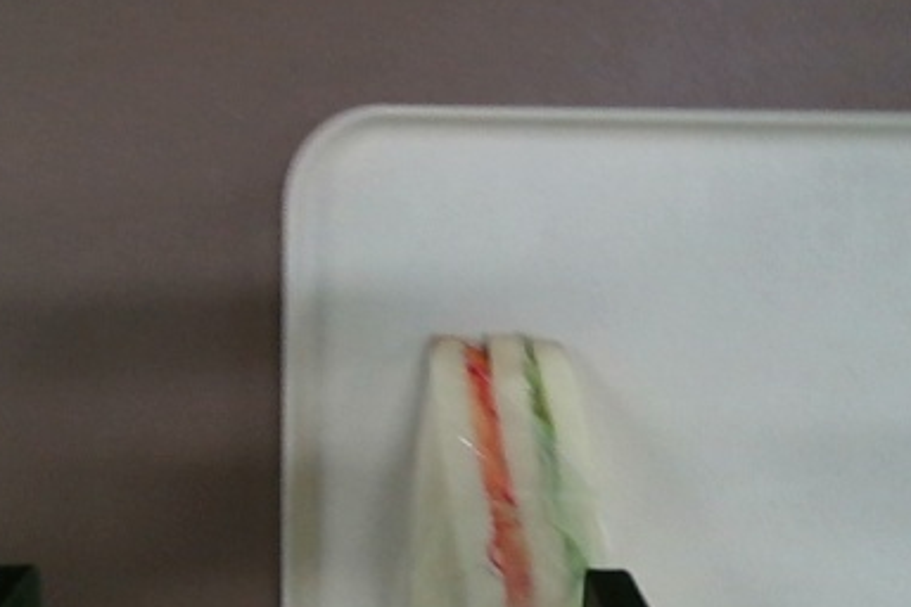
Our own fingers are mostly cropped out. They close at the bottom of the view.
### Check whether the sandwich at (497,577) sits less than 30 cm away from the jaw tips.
yes

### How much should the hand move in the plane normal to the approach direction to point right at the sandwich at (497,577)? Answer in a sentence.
In the tool frame, pointing the fingers straight at the sandwich at (497,577) calls for a shift of 4.4 cm to the right and 4.8 cm down.

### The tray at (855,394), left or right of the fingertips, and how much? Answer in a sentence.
Measured left/right from the fingertips, the tray at (855,394) sits 17.5 cm to the right.

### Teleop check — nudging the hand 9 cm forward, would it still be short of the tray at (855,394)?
yes

